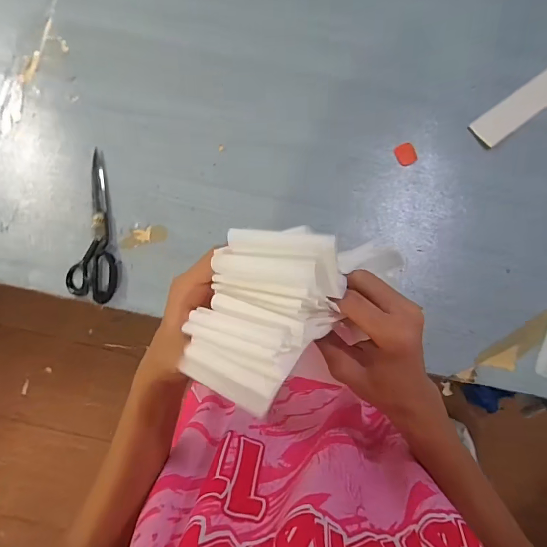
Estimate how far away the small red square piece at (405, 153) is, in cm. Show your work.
Edges: (400, 143), (411, 165)
True size ≈ 4.7 cm
Size in pixels = √((411 - 400)² + (165 - 143)²) = 25 px
Focal length ≈ 380 px
Distance = focal length · true size / size in pixels = 380 · 4.7 / 25 = 71.4 cm
